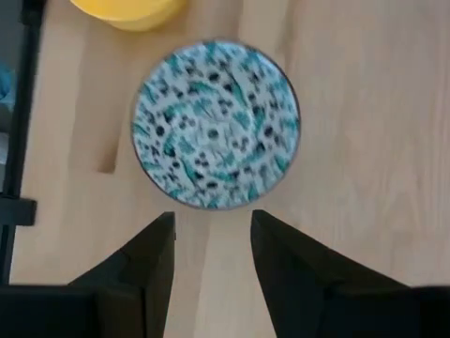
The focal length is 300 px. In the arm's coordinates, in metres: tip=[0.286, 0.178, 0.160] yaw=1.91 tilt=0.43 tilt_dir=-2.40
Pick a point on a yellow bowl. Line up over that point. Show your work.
Yellow bowl: pixel (135, 15)
Spot straight below the gripper: (223, 203)
Offset right in the picture ≈ -0.067 m
Offset up in the picture ≈ 0.143 m
Picture right, in the arm's axes = (cos(yaw), sin(yaw)) = (cos(1.91), sin(1.91)) = (-0.333, 0.943)
Picture up, in the arm's axes = (-sin(yaw), cos(yaw)) = (-0.943, -0.333)
Move = offset right × picture right + offset up × picture up = -0.067 × (-0.333, 0.943) + 0.143 × (-0.943, -0.333) = (-0.113, -0.111) m
New position = tip + move = (0.286, 0.178) + (-0.113, -0.111) = (0.173, 0.067) m
Distance to move = √((-0.113)² + (-0.111)²) = 0.158 m
Lined up already (within 0.02 m)? 0.158 ≥ 0.02, so no
